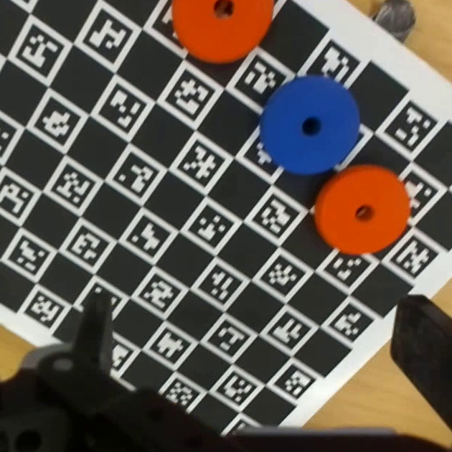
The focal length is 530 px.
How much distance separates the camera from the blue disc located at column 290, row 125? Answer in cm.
20.4
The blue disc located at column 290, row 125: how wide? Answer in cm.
3.9
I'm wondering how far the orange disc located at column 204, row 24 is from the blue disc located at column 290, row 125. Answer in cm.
5.0
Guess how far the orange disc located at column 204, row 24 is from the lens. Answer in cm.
19.4
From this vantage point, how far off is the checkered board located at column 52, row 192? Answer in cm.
23.2
